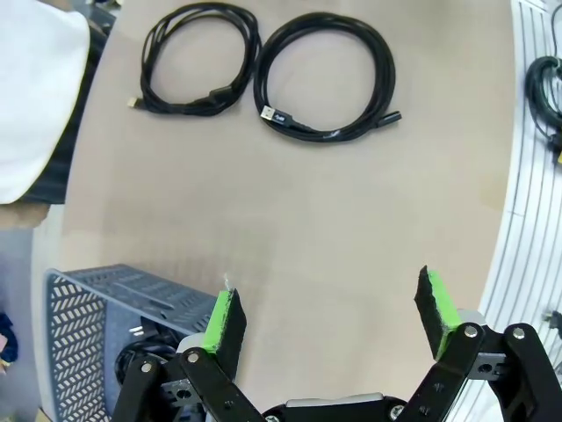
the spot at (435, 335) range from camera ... 4.1in
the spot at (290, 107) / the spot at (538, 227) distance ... 19.2in
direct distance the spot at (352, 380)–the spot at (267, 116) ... 13.1in
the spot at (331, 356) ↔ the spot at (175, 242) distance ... 9.4in
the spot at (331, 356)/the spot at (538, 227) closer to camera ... The spot at (331, 356)
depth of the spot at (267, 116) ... 13.5in
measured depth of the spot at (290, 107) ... 14.2in
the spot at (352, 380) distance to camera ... 14.1in
